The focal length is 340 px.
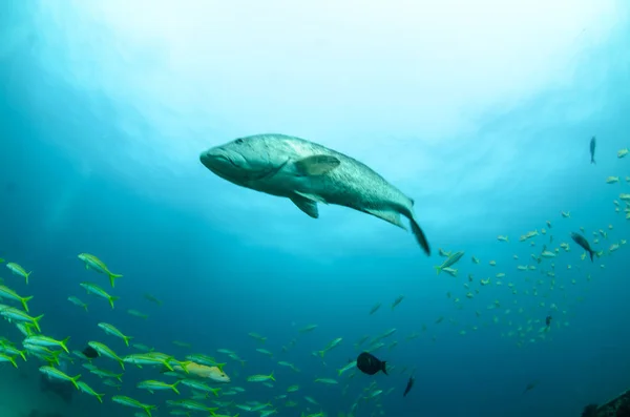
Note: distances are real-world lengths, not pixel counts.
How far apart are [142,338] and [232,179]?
294 feet

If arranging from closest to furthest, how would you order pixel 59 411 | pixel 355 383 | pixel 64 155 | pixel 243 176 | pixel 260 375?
pixel 243 176 < pixel 260 375 < pixel 59 411 < pixel 64 155 < pixel 355 383

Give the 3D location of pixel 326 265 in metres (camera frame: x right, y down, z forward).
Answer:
(1.53, 7.84, 47.12)

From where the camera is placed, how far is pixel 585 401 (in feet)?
166

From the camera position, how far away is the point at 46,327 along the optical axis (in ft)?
170

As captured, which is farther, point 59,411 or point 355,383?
point 355,383

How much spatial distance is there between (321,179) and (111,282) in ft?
29.8

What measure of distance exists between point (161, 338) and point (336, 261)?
56.1 meters

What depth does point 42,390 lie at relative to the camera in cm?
1981

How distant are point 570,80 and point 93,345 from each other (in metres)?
21.0

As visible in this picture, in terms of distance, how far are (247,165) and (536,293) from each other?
78.3ft

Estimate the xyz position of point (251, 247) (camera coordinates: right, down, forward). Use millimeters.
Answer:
(-8352, 5108, 44781)

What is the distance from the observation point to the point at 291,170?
140 centimetres

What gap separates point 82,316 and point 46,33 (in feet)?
246

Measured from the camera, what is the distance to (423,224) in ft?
95.5

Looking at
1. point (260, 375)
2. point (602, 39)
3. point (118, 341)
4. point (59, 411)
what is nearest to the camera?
point (260, 375)

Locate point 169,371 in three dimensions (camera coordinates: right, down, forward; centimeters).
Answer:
(-321, 360, 753)

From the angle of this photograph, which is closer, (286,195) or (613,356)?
(286,195)

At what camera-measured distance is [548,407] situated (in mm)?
57250

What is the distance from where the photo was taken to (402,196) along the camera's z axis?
169 cm

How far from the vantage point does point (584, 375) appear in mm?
79438

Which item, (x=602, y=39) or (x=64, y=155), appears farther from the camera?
(x=64, y=155)

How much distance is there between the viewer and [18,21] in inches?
728
